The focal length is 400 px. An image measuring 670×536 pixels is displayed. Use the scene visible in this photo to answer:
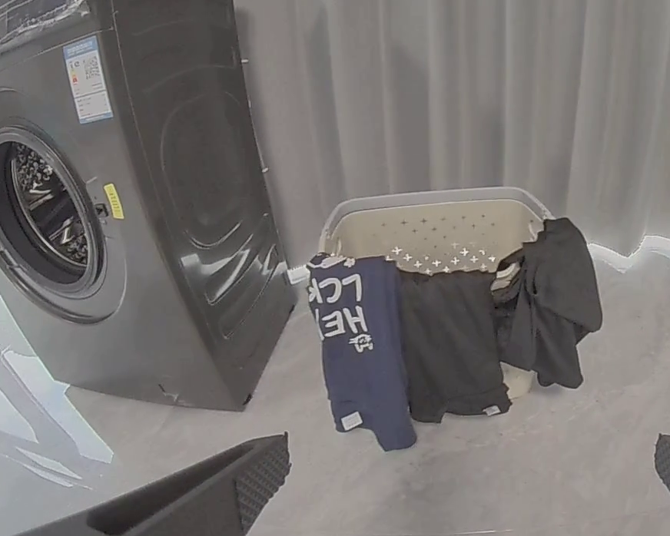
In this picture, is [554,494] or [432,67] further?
[432,67]

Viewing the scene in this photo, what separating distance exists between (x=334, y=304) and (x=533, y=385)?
1.508ft

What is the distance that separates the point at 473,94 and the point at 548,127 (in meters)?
0.22

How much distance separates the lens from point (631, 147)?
0.84m

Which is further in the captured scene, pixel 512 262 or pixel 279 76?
pixel 279 76

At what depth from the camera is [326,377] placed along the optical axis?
0.64 meters

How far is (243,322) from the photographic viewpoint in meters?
0.86

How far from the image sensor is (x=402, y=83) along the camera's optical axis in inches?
37.51

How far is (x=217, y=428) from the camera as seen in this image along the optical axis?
0.83m

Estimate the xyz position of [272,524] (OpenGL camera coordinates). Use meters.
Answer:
(-0.125, -0.422, -0.630)

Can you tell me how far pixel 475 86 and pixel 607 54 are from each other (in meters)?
0.35

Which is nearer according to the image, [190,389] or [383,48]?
[190,389]

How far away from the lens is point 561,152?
0.91 meters

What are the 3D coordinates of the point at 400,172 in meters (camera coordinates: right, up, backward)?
(0.178, 0.271, -1.110)

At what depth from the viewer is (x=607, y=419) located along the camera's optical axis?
2.005 feet

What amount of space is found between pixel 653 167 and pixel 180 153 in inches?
43.37

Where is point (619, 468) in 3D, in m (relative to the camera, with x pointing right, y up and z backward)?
(0.454, -0.359, -0.527)

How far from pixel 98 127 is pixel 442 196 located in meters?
0.59

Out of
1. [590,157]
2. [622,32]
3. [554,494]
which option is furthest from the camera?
[590,157]

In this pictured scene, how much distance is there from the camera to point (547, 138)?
918mm

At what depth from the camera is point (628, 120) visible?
2.669 feet

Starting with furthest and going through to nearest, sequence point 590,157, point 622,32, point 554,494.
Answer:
point 590,157 → point 622,32 → point 554,494

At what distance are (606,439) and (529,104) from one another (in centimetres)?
78.6
